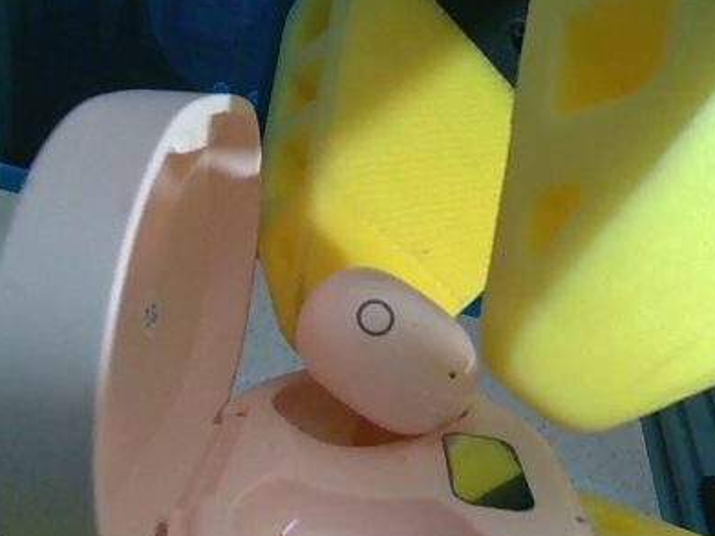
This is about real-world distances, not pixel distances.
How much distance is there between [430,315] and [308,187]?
0.024m

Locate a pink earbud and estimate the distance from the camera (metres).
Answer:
[384,350], 0.081 metres

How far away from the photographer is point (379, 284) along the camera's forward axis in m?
0.083

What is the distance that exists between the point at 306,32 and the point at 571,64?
0.189 feet

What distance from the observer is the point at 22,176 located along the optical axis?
775mm

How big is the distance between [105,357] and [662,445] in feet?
1.851

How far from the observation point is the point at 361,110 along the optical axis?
0.314 ft

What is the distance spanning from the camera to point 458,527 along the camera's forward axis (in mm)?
65

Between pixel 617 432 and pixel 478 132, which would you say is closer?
pixel 478 132

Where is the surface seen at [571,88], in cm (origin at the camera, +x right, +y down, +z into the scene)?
(1.8, -1.5, 6.0)

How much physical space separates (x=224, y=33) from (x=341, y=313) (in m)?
0.641

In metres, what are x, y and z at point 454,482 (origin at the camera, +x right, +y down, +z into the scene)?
(0.010, 0.021, 0.071)

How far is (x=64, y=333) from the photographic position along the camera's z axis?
4.7 cm

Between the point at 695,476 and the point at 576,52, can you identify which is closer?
the point at 576,52

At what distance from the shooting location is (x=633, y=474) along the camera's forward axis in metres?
0.500

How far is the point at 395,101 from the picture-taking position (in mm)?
100

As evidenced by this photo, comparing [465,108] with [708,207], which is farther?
[465,108]

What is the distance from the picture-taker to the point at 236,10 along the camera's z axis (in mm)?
656
